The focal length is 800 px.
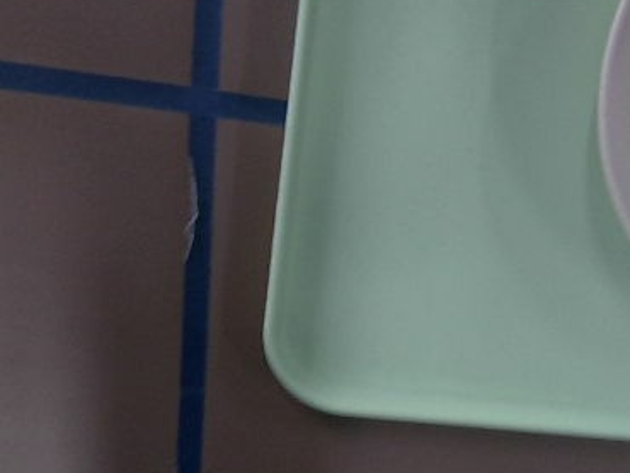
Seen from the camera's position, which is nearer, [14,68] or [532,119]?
[14,68]

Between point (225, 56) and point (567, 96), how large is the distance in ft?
0.412

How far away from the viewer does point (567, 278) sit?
306 millimetres

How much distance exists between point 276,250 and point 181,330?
45mm

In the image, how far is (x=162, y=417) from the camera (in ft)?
0.971

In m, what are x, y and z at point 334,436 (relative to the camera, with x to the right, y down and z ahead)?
(0.007, 0.077, 0.304)

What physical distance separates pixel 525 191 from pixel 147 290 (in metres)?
0.144

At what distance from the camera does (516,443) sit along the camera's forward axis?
0.314 meters

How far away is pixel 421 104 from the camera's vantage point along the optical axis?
29.1 cm

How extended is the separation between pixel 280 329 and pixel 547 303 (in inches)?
4.14

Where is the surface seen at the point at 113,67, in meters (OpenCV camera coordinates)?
(-0.067, -0.056, 0.280)

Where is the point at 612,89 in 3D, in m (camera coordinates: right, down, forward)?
(0.112, -0.056, 0.295)

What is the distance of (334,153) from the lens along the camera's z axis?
0.951 ft

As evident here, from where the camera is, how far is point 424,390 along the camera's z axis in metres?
0.304

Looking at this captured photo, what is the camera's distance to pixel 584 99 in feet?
0.972

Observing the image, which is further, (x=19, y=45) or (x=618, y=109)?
(x=618, y=109)

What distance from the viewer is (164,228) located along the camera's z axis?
0.946 ft

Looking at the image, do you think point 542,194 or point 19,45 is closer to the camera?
point 19,45

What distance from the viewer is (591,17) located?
294 millimetres

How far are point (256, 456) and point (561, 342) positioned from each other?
12.8 cm

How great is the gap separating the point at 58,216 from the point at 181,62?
2.66 inches
